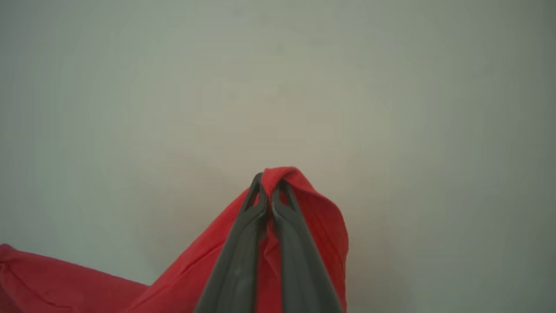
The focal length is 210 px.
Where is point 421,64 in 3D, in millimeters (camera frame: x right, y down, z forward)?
(186, -118, 272)

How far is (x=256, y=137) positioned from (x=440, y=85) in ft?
0.873

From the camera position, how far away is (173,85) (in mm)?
356

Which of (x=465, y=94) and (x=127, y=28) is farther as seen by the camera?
(x=127, y=28)

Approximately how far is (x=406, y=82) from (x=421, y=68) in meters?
0.024

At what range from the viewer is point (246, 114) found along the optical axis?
0.344m

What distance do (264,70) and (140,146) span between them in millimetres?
274

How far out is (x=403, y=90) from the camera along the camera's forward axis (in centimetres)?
28.4

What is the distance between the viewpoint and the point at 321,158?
0.332 meters

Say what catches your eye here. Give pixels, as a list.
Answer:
- garment (312, 218)

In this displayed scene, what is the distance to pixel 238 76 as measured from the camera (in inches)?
13.13

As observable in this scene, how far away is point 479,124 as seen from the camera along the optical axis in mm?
271

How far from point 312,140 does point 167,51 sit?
0.277m

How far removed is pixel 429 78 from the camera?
27.3cm

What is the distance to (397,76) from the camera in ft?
0.924

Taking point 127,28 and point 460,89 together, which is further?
point 127,28

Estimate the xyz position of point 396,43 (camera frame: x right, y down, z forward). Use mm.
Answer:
(154, -145, 273)
